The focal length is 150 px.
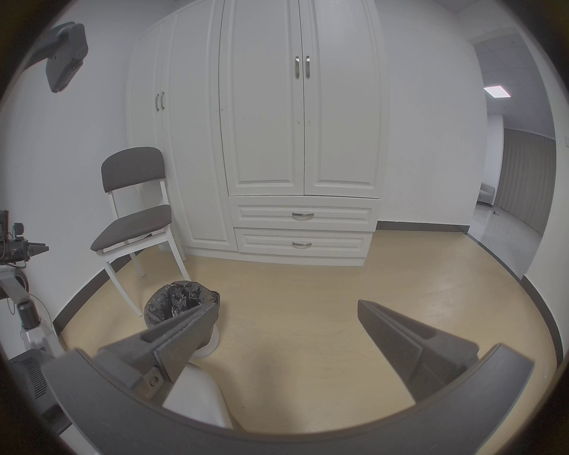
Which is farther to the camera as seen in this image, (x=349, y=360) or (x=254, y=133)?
(x=254, y=133)

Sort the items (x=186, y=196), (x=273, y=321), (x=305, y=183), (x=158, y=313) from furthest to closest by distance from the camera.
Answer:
(x=186, y=196) → (x=305, y=183) → (x=273, y=321) → (x=158, y=313)

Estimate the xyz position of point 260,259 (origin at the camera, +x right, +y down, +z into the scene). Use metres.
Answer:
(-0.151, 0.202, 0.974)

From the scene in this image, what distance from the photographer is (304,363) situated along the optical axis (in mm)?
440

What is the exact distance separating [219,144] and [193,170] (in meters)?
0.223

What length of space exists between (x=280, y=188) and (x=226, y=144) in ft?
1.145

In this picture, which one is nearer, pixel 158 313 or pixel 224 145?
pixel 158 313

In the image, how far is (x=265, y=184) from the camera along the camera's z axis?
744 mm

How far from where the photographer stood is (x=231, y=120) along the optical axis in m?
0.617

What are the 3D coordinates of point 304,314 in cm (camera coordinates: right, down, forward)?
(9.3, 39.2, 64.1)

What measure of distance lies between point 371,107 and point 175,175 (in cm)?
108.8

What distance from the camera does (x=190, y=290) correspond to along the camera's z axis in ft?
1.555

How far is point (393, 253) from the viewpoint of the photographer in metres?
1.002

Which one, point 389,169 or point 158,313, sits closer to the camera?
point 158,313

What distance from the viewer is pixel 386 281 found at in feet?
2.511

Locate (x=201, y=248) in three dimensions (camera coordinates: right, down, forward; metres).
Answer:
(-0.592, 0.150, 1.009)

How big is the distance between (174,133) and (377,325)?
106.1cm

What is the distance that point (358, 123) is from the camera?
56.1 centimetres

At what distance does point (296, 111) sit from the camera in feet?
1.887

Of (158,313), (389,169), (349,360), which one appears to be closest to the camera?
(158,313)

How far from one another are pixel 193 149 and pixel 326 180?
714mm

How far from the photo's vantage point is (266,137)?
643mm

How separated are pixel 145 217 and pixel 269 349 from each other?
0.802m
